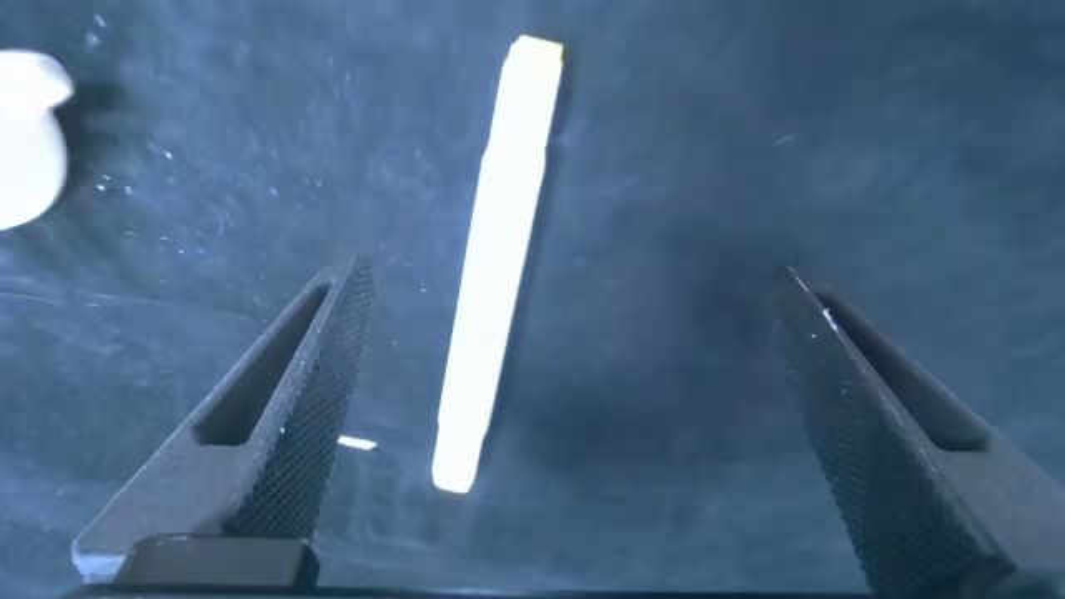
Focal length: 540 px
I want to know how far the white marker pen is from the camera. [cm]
17.0

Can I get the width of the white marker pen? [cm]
1.8

